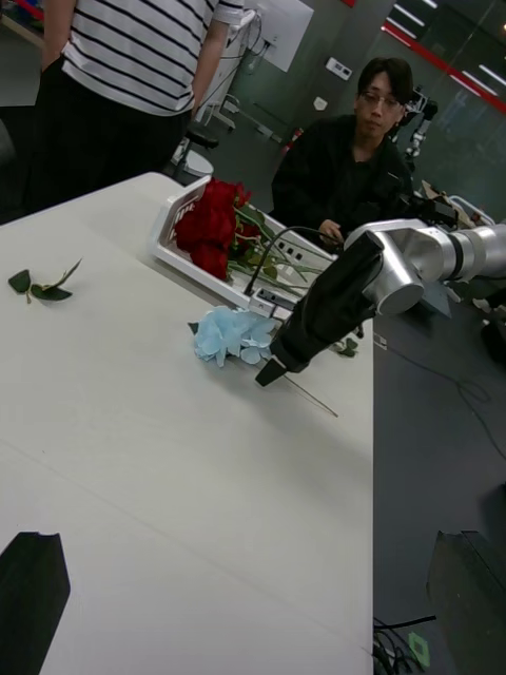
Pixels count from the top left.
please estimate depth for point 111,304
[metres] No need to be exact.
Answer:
About 0.66 m
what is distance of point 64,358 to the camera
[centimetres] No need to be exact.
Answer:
About 54 cm
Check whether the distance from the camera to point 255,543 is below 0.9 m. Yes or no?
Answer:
Yes
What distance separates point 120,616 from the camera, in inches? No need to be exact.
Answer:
About 14 in
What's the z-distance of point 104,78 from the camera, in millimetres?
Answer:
About 1058 mm
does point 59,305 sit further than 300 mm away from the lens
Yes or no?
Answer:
Yes
